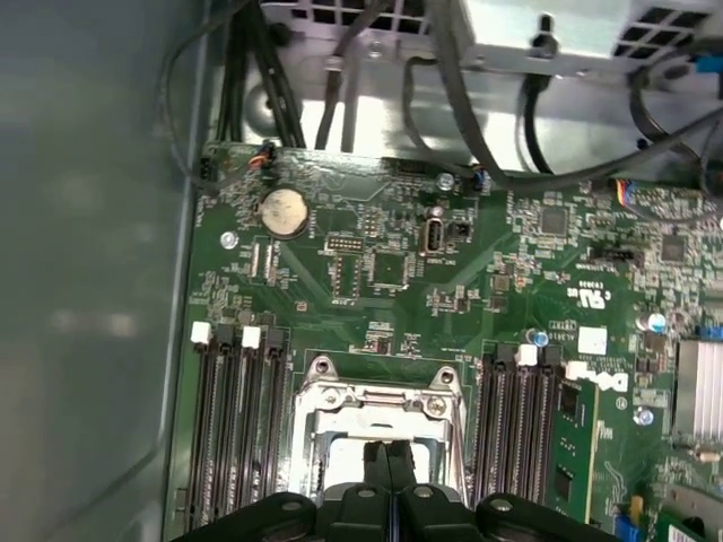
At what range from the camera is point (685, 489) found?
0.176m

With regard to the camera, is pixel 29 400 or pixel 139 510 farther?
pixel 139 510

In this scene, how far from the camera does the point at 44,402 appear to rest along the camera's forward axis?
4.38 inches

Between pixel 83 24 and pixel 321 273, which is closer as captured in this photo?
pixel 83 24

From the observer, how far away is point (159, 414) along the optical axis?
0.188m

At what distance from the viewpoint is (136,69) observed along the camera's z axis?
5.60 inches

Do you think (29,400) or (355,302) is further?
(355,302)

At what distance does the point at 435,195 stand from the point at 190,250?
4.49 inches

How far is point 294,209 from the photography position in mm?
196

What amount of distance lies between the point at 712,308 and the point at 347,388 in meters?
0.176

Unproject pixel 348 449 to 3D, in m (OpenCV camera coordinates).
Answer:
(-0.005, 0.074, 0.192)

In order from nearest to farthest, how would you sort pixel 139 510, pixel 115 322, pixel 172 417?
pixel 115 322, pixel 139 510, pixel 172 417

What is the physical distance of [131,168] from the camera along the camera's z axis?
14.6 cm

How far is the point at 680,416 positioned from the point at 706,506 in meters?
0.046

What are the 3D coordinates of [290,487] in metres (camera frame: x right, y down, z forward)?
(-0.031, 0.093, 0.198)

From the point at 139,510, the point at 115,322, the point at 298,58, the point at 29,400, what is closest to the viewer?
the point at 29,400

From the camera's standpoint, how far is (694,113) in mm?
227

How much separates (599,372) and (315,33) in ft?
0.696

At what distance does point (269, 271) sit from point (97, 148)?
9.0cm

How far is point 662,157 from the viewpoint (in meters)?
0.222

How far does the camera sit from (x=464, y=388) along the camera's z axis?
0.203 metres

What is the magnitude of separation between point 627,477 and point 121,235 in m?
0.235

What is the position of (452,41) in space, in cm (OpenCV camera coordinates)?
(2.8, -7.1, 13.4)
